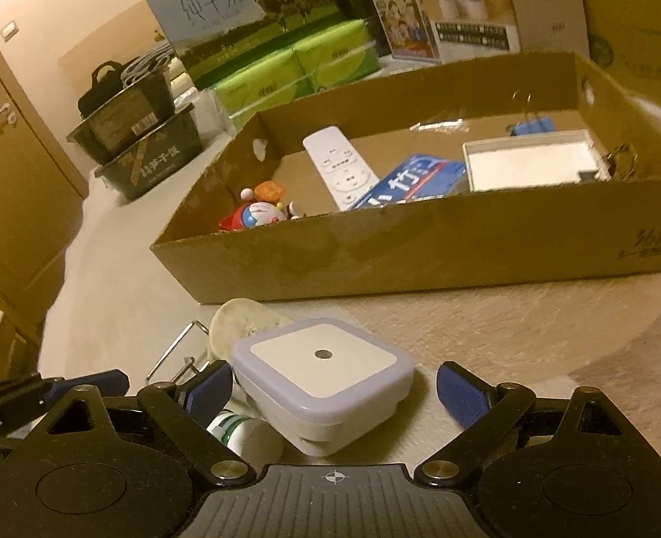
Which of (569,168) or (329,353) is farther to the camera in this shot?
(569,168)

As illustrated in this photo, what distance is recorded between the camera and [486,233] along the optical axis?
0.15 metres

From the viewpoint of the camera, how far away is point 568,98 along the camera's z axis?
259 millimetres

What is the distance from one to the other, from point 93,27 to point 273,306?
1.66m

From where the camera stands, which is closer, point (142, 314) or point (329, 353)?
point (329, 353)

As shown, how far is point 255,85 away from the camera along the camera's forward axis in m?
0.46

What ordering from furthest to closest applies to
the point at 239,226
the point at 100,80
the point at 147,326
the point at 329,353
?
the point at 100,80 > the point at 147,326 > the point at 239,226 > the point at 329,353

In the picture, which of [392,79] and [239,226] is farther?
[392,79]

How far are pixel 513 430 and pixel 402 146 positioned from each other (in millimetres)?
290

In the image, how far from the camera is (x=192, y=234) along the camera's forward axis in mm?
260

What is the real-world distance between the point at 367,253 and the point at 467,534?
0.491 ft

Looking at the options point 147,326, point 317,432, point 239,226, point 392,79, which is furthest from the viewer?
point 392,79

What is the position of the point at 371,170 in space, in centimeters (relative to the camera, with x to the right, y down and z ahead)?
(3.3, -7.9, 28.3)

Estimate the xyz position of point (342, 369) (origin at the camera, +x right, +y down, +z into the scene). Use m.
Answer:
(0.004, 0.035, 0.124)

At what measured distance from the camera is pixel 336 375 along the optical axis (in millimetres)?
121

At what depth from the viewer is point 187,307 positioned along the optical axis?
272mm

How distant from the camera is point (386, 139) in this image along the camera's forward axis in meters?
0.34

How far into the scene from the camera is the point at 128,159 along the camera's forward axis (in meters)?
0.49

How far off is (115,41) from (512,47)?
5.188 ft

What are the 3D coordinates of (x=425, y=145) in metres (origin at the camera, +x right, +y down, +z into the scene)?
(0.085, -0.111, 0.303)

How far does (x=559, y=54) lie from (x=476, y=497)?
34.6 centimetres

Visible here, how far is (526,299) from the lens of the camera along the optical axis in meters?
0.17

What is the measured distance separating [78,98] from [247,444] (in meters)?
1.70
